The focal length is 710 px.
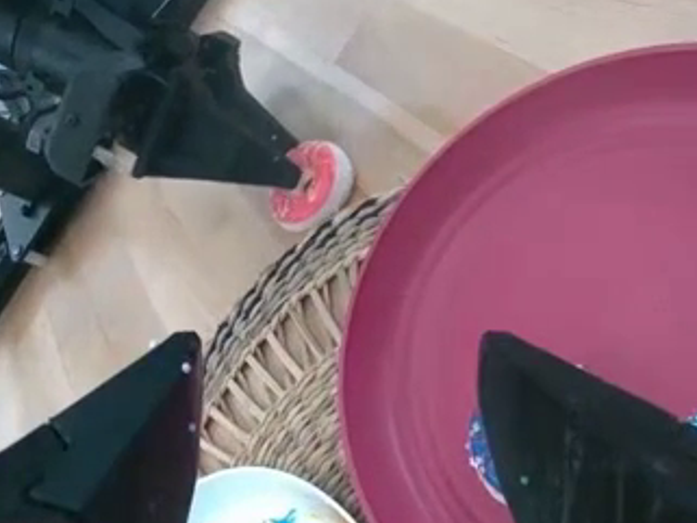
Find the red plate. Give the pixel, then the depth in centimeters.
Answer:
[635, 231], 24.8 centimeters

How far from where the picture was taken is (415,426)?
0.874 ft

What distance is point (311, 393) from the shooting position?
1.069ft

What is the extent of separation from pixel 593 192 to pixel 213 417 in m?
0.215

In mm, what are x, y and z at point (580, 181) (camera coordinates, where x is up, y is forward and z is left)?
(29, 265, -84)

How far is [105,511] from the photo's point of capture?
62mm

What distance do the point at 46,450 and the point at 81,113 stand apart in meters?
0.245

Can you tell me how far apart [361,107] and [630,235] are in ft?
0.575

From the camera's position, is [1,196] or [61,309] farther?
[1,196]

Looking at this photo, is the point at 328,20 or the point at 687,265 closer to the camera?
the point at 687,265

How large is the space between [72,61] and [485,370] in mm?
277

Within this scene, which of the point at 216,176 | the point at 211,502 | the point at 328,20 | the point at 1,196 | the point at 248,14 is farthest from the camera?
the point at 1,196

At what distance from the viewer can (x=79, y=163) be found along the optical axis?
0.290m

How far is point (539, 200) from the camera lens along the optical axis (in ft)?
0.894

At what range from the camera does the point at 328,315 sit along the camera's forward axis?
1.105 feet

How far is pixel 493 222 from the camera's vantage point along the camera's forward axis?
11.00 inches

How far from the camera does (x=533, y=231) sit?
271 mm

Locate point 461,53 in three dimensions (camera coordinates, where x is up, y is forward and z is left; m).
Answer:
(0.101, 0.346, -0.054)
